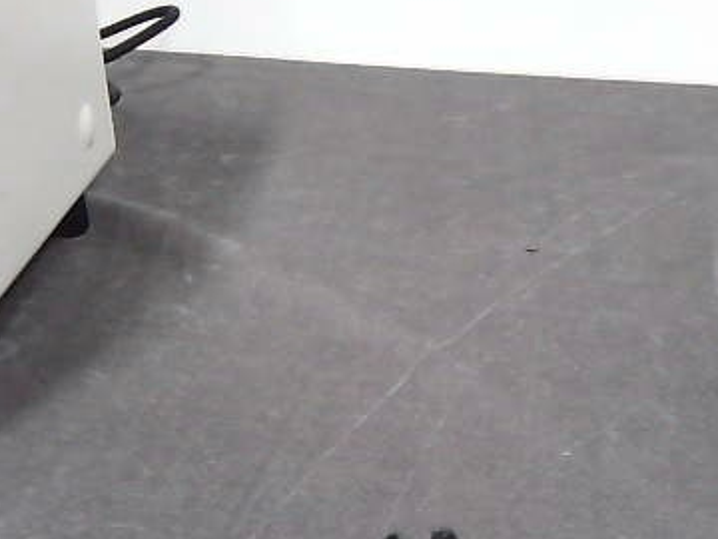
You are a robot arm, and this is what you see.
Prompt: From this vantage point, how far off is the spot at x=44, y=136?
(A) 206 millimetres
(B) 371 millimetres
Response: (B)

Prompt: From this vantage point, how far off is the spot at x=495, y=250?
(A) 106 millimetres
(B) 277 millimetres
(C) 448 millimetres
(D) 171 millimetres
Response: (C)

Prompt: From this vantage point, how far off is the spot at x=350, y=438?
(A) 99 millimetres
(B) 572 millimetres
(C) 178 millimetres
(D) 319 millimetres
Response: (D)

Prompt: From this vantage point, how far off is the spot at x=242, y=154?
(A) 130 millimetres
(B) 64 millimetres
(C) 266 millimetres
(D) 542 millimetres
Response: (D)

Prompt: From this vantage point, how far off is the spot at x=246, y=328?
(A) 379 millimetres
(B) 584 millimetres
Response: (A)

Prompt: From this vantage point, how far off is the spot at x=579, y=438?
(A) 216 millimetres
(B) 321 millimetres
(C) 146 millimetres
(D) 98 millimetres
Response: (B)

